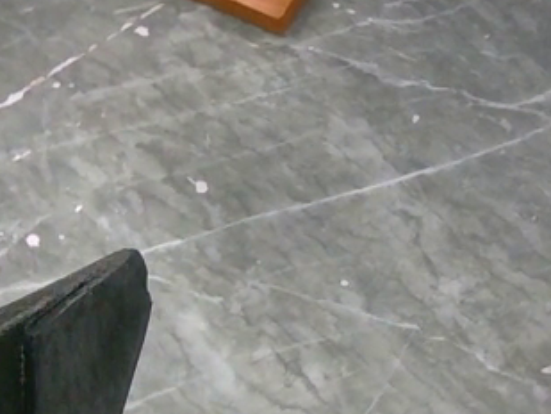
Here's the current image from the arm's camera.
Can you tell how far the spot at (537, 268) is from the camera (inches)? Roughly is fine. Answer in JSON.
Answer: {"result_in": 15}
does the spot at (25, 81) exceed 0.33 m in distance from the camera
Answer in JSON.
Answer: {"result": true}
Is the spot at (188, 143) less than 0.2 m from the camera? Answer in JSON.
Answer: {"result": false}
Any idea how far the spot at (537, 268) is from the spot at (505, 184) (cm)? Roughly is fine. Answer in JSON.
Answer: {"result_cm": 5}
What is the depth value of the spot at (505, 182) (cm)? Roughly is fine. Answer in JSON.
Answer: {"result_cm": 39}
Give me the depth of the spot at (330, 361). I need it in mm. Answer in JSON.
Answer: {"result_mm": 370}
